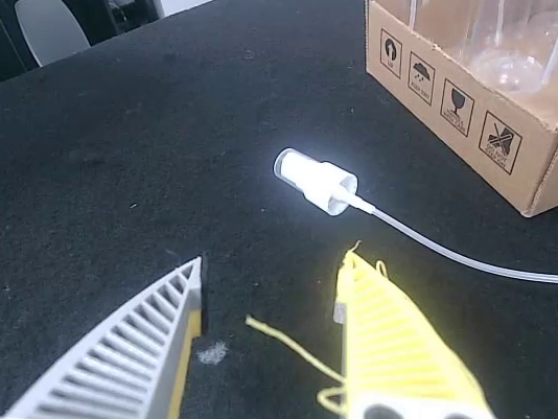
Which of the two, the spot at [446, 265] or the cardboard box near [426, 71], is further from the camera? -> The cardboard box near [426, 71] is the farther one.
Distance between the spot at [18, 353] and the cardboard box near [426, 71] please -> My estimate is 0.290 meters.
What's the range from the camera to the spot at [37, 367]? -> About 0.248 meters.
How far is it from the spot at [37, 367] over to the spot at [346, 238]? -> ~0.181 meters
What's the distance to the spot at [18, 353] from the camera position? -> That's 0.248 meters.
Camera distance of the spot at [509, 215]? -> Approximately 0.264 meters.
